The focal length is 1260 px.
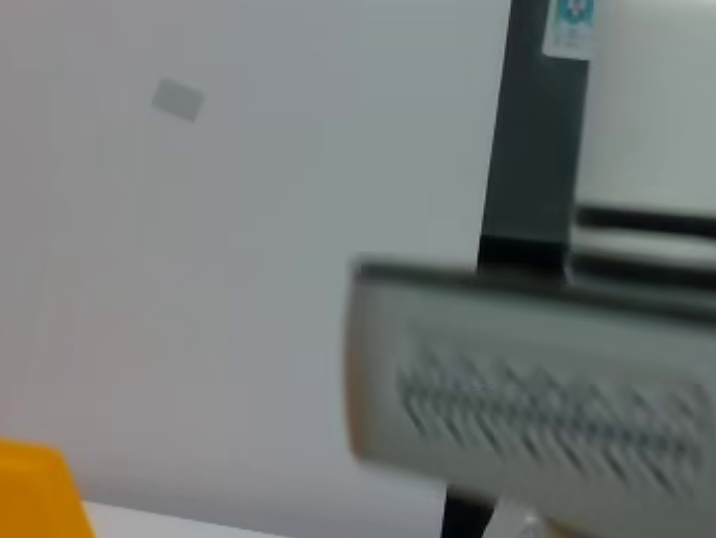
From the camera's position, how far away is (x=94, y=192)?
2.661ft

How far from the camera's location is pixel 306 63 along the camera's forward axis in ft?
2.580

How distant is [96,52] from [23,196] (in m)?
0.104

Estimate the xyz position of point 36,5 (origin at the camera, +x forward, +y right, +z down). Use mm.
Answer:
(802, -205, -169)

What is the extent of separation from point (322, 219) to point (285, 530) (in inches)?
7.98

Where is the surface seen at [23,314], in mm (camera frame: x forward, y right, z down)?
(825, -218, 30)

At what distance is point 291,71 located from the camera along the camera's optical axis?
0.788 metres

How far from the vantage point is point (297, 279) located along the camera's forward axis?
2.632ft

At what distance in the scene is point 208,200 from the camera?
80.3 centimetres

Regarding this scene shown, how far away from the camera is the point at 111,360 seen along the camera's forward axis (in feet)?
2.696

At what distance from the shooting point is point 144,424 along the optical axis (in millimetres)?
824

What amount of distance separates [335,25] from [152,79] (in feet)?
0.400

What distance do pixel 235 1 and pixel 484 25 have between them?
0.514 feet

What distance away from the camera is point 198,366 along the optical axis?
816 millimetres

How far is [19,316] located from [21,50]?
0.172 m

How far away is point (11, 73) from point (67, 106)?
0.138 feet

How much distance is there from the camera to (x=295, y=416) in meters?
0.812

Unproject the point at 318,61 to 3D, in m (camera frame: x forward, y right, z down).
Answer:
(0.785, -0.025, -0.130)
